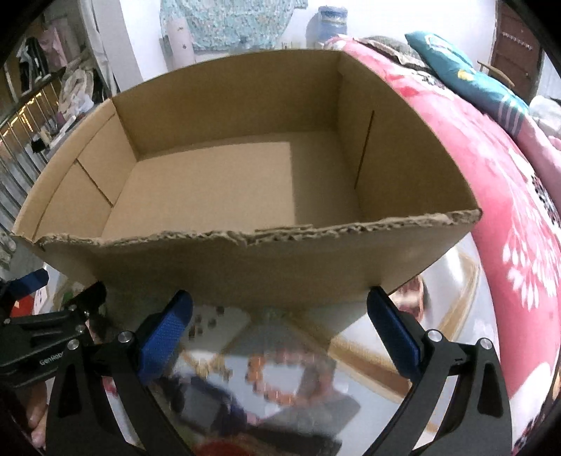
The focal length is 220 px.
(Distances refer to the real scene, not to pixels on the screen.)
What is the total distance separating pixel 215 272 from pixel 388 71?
1.833ft

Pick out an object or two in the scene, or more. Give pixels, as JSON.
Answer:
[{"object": "pink floral blanket", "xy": [508, 210]}]

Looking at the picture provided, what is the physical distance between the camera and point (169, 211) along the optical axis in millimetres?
212

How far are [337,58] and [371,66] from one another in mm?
341

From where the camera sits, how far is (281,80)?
205 mm

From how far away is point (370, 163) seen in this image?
0.167 m

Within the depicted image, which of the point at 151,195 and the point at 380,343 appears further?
the point at 151,195

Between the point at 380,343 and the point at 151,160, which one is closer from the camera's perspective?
the point at 380,343

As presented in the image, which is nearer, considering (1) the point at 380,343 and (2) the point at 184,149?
(1) the point at 380,343

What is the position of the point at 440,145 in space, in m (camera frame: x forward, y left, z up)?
(0.078, -0.081, 0.043)

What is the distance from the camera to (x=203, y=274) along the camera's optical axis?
0.095 metres

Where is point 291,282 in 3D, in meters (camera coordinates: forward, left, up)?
(0.104, -0.007, -0.025)

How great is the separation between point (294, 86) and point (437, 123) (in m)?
0.224

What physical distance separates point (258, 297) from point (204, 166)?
0.604 feet

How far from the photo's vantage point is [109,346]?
0.053 meters

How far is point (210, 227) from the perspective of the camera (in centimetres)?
19.7

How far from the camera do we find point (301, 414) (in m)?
0.113

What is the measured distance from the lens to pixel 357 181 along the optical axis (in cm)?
20.1
